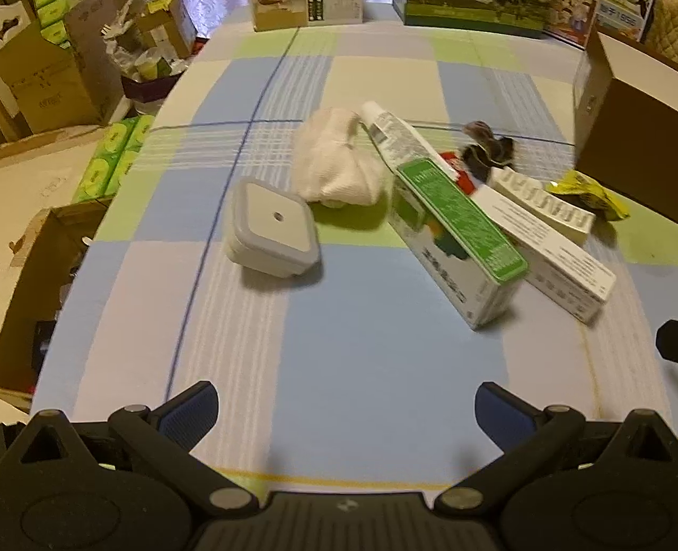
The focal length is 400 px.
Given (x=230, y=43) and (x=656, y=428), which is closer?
(x=656, y=428)

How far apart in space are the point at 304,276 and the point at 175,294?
98 millimetres

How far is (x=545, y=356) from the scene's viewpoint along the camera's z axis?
0.245 meters

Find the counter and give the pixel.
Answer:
(358,355)

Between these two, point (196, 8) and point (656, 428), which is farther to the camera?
point (196, 8)

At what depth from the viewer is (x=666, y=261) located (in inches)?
11.56

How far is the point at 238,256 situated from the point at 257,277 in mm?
39

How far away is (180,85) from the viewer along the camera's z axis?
0.467 m

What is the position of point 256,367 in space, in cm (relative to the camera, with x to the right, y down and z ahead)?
(-5.3, 5.9, 24.6)

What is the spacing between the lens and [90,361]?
24.6cm

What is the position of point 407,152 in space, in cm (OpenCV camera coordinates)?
(6.2, -11.2, 34.6)

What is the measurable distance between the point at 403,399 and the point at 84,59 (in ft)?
3.850

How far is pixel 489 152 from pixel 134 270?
1.036 feet

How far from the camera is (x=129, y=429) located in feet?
0.259

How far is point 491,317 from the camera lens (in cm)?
25.4

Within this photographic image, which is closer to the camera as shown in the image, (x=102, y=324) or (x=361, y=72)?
(x=102, y=324)

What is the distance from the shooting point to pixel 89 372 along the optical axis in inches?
9.47

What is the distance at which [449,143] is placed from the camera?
382mm
